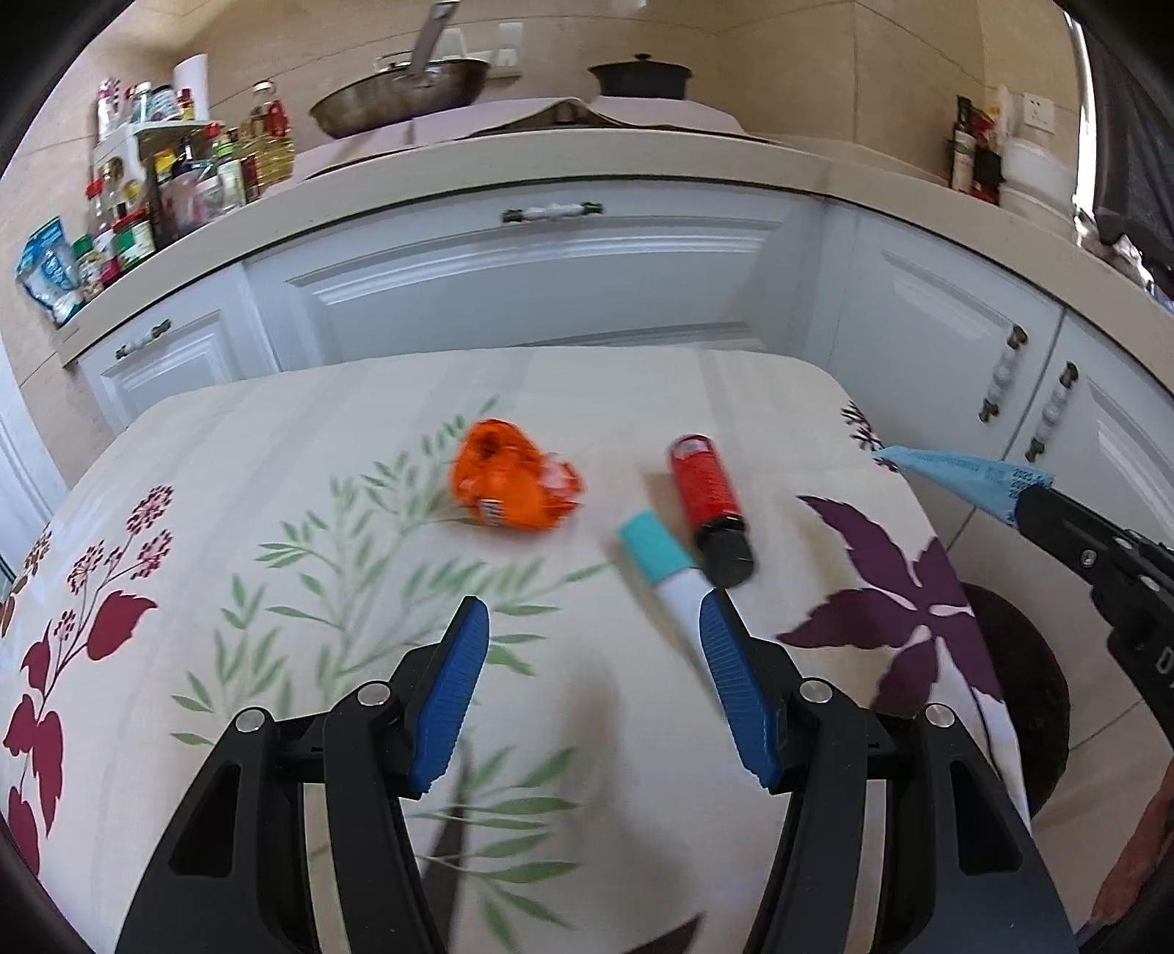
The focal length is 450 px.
Input: From the camera's view, does putting your hand on the right side of the red bottle located at (709, 499) and pushing move the red bottle located at (709, 499) toward the orange wrapper?
Output: Yes
Input: Which is horizontally closer to the left edge of the image, the red bottle located at (709, 499) or the orange wrapper?
Output: The orange wrapper
